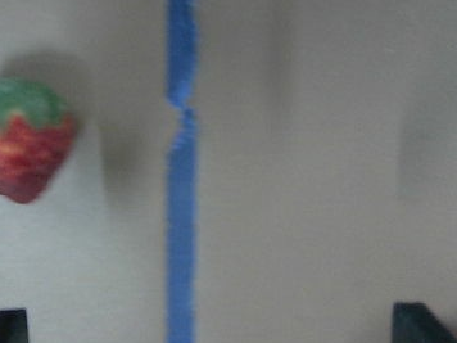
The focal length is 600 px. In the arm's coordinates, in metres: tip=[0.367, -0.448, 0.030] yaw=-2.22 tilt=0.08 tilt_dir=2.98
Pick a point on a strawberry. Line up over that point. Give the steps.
Strawberry: at (18, 127)
Where the gripper would land: (195, 262)
Offset right in the image ≈ -0.048 m
Offset up in the image ≈ 0.054 m
Image right, in the arm's axes = (cos(yaw), sin(yaw)) = (cos(-2.22), sin(-2.22)) = (-0.605, -0.797)
Image up, in the arm's axes = (-sin(yaw), cos(yaw)) = (0.797, -0.605)
Move = offset right × image right + offset up × image up = -0.048 × (-0.605, -0.797) + 0.054 × (0.797, -0.605) = (0.072, 0.006) m
Goal = tip + move = (0.367, -0.448) + (0.072, 0.006) = (0.439, -0.442) m
Distance to move = √(0.072² + 0.006²) = 0.072 m
Lined up already (within 0.02 m)? 0.072 ≥ 0.02, so no
